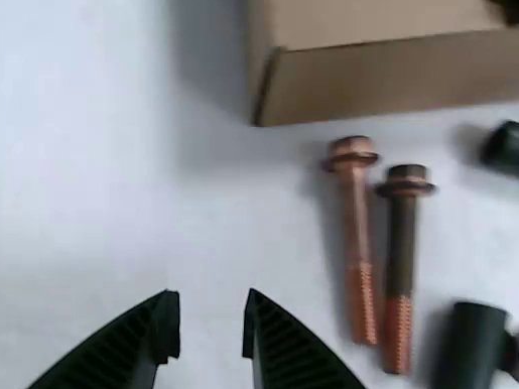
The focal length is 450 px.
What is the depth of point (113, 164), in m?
0.185
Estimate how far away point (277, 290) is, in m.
0.172
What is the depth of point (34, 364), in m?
0.170
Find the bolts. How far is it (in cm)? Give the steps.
Pixel: (357, 240)
Endpoints: (350, 136), (350, 325)
Span in the image = 325 - 136 = 189 px
Real span ≈ 6.9 cm
Distance = focal length · real span / span in the image = 450 · 6.9 / 189 = 16.4 cm
